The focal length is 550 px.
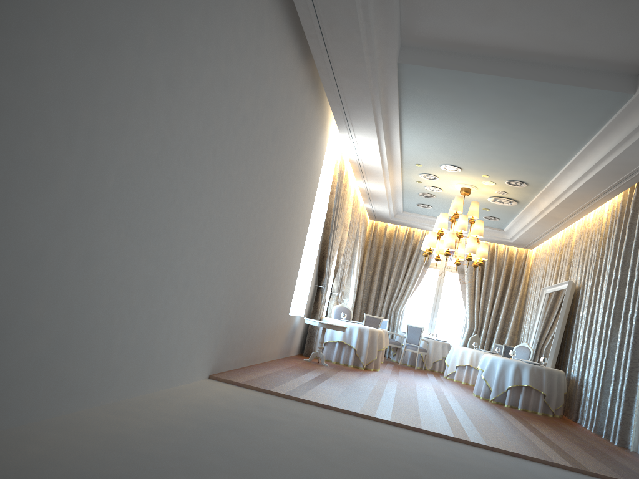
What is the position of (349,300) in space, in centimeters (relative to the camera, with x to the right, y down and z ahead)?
(87, 178, 1618)

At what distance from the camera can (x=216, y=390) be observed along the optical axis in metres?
5.58

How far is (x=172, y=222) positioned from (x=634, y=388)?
703 cm

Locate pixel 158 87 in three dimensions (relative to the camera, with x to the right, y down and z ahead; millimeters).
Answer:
(-1143, -1076, 3920)

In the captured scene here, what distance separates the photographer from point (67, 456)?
285 centimetres

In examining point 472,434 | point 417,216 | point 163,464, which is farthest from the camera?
point 417,216

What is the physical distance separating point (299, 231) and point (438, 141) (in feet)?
9.91

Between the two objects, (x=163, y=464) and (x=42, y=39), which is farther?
(x=163, y=464)

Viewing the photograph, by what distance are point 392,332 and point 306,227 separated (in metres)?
6.71

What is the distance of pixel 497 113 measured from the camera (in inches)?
319

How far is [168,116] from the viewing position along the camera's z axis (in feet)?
13.6

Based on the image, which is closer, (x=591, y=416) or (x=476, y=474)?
(x=476, y=474)

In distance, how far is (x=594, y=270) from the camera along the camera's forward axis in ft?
34.8

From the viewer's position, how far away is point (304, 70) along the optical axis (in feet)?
24.7

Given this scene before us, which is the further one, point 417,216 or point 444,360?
point 417,216

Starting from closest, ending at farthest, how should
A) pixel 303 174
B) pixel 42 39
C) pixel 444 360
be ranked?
pixel 42 39, pixel 303 174, pixel 444 360

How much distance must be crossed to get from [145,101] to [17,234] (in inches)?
53.9

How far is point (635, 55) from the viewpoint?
631 cm

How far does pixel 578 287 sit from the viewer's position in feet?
37.5

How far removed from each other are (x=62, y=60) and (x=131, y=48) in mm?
670

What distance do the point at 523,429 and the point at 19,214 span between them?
682 cm

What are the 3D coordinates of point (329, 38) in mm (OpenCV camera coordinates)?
(120, -2342, 6441)

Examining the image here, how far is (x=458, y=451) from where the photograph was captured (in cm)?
520
